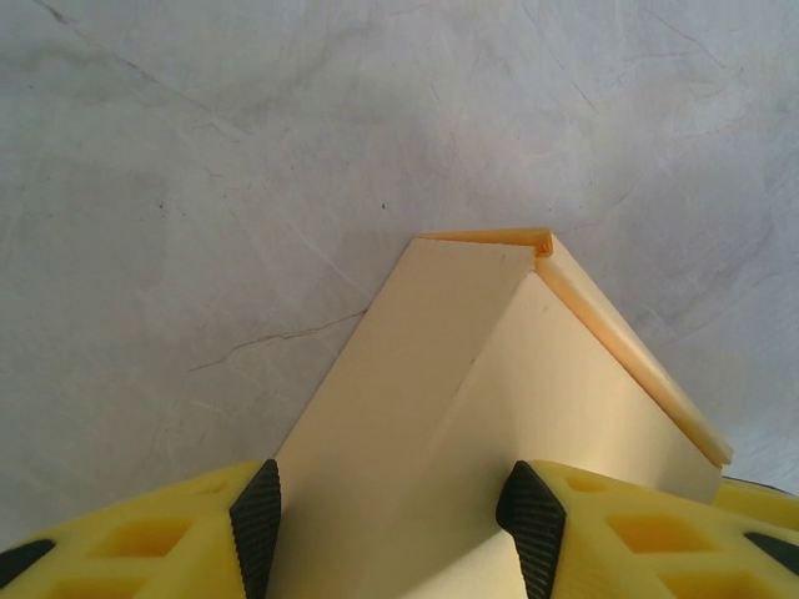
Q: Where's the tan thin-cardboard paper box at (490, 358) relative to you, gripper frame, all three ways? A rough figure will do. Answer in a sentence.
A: Expressed in the hand's own frame, the displacement to the tan thin-cardboard paper box is 2cm right, 3cm up and 0cm forward.
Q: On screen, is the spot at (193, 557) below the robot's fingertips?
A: Yes.
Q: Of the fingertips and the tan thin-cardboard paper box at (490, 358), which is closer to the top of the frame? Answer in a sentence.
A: The tan thin-cardboard paper box at (490, 358) is nearer the top of the frame than the fingertips.
